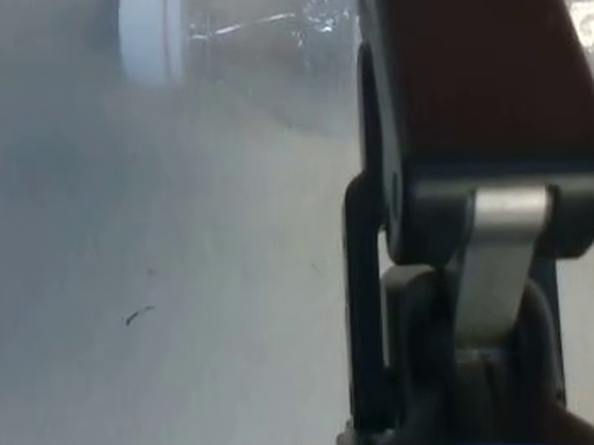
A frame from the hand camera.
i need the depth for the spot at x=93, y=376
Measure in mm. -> The depth is 452 mm.
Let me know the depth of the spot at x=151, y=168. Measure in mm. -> The camera is 381 mm from the spot at x=151, y=168.
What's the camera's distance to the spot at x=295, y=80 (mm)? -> 309 mm, roughly.
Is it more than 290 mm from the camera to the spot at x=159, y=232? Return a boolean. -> true
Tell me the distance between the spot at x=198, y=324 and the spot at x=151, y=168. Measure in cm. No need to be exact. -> Looks like 8 cm.
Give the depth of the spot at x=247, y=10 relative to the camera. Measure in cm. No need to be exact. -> About 30 cm.
